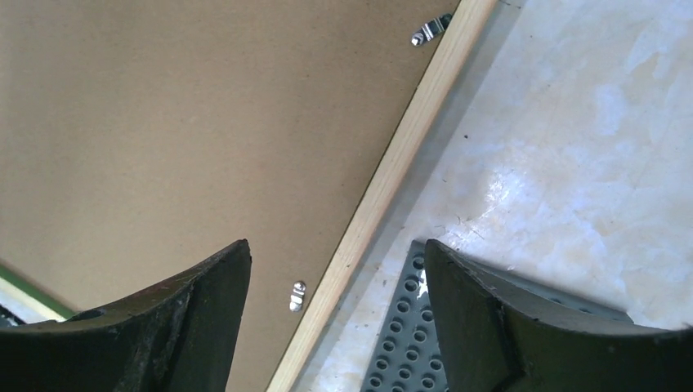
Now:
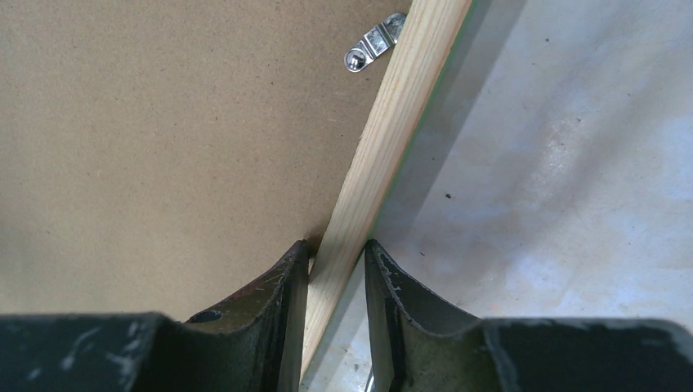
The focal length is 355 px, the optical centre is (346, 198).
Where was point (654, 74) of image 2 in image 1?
[589, 59]
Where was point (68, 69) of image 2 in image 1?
[186, 37]
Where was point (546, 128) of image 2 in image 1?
[529, 90]
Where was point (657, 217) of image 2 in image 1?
[594, 148]
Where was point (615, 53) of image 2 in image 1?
[569, 46]
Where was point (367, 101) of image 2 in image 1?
[419, 68]
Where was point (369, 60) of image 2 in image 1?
[426, 40]
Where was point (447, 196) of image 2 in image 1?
[465, 137]
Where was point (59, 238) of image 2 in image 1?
[133, 180]
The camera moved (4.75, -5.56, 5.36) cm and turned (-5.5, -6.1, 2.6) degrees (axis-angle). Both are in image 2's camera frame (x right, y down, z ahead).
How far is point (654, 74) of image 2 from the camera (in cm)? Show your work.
Same point in image 1: (589, 59)
Lens distortion: small
Without the rotation = (589, 59) rotated by (5.5, 6.1, -2.6) degrees = (655, -10)
Parallax in y = -10 − 74 = -84 px
Pixels from centre = -10 − 198 = -208 px
Depth = (focal length × move down − pixels from centre × move ahead) ÷ parallax = (355 × (-5.56) − (-208) × 5.36) ÷ (-84) = (-1973.8 − (-1114.88)) ÷ (-84) = -858.92 ÷ (-84) = 10.2 cm
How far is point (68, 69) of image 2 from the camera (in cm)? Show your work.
Same point in image 1: (186, 37)
Lens distortion: small
Without the rotation = (186, 37) rotated by (5.5, 6.1, -2.6) degrees = (215, 9)
Parallax in x = 215 − 68 = 147 px
Pixels from centre = 215 − 346 = -131 px
Depth = (focal length × move right − pixels from centre × move ahead) ÷ parallax = (355 × 4.75 − (-131) × 5.36) ÷ 147 = (1686.25 − (-702.16)) ÷ 147 = 2388.41 ÷ 147 = 16.2 cm
